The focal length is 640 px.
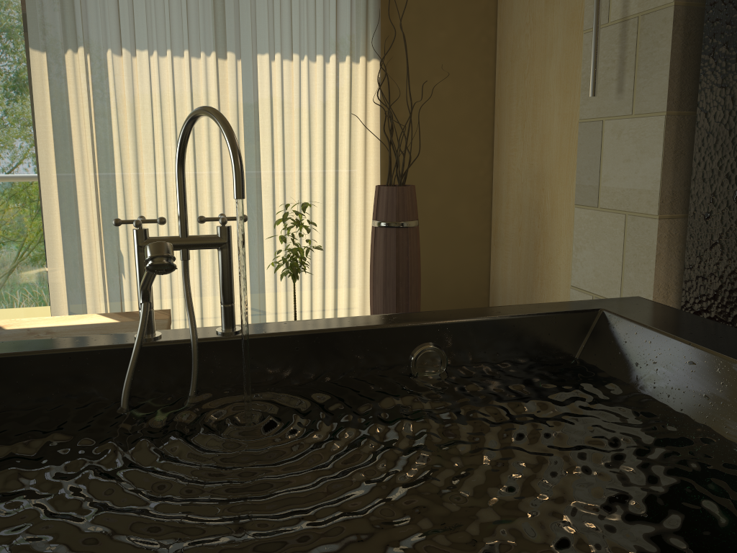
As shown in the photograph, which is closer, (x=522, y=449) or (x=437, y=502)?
(x=437, y=502)

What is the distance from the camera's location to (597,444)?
3.53ft

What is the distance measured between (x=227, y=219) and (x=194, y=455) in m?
0.49

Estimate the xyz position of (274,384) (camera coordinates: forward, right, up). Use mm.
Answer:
(1359, -200, -250)

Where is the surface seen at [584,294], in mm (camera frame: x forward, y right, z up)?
(2352, 797, -103)

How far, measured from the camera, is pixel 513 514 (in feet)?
2.86

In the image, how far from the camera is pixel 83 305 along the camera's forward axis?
3291 millimetres

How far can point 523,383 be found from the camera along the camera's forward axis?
1.36 metres

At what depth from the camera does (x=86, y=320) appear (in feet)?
9.29

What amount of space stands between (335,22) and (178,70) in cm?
86

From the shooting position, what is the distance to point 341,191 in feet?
11.6

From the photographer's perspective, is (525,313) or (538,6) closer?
(525,313)

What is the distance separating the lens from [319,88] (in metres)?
3.43

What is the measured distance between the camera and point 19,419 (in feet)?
3.91

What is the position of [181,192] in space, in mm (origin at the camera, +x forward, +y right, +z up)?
(1280, -376, 149)

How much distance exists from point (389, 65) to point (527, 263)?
1326mm

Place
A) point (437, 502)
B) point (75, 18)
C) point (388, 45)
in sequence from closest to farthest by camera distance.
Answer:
point (437, 502)
point (75, 18)
point (388, 45)

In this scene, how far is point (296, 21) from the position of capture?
3.34 metres

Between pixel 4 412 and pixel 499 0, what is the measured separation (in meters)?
3.30

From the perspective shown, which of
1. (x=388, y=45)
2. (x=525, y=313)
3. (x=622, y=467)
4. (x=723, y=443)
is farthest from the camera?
(x=388, y=45)

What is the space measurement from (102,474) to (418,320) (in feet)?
2.37

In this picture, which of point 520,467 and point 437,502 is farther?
point 520,467

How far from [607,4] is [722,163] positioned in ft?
2.44
